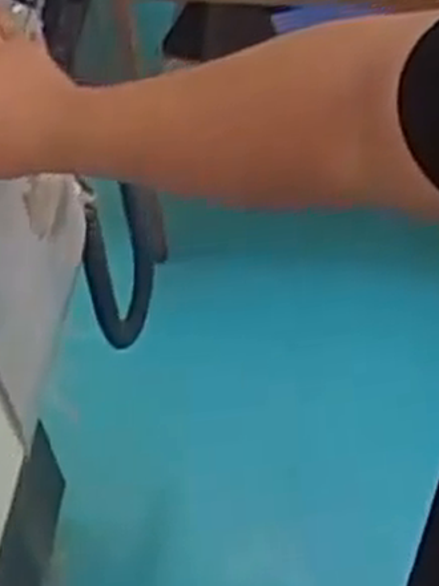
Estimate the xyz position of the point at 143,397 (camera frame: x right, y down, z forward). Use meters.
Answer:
(-0.096, 0.131, 1.326)

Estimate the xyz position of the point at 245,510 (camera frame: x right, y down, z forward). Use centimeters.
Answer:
(3.3, 28.3, 138.2)

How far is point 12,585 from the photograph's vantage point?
1.299 m

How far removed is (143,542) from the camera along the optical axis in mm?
1358

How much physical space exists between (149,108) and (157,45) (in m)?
1.142

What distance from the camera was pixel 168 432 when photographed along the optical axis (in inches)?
52.99

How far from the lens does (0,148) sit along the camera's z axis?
0.649 meters

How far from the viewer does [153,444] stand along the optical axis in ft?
4.412

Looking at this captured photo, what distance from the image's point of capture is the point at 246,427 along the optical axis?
1.366m

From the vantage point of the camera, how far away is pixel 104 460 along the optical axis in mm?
1329

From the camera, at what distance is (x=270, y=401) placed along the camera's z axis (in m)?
1.363

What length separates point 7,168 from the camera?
2.148 feet

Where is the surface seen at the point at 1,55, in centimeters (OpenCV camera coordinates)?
(-14.0, -15.2, 68.3)
